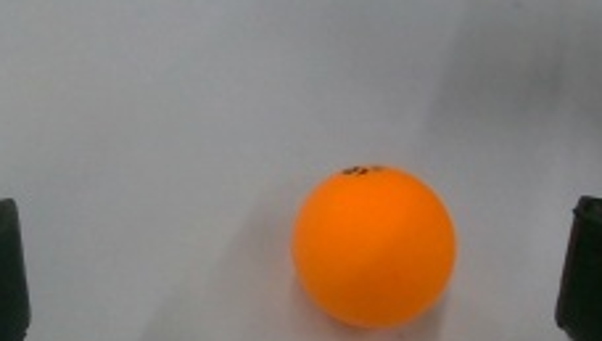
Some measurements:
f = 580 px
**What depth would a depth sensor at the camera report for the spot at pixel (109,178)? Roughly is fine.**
7 in

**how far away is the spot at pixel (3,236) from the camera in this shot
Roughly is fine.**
3 in

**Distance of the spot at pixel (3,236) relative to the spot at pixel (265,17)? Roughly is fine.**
8 in

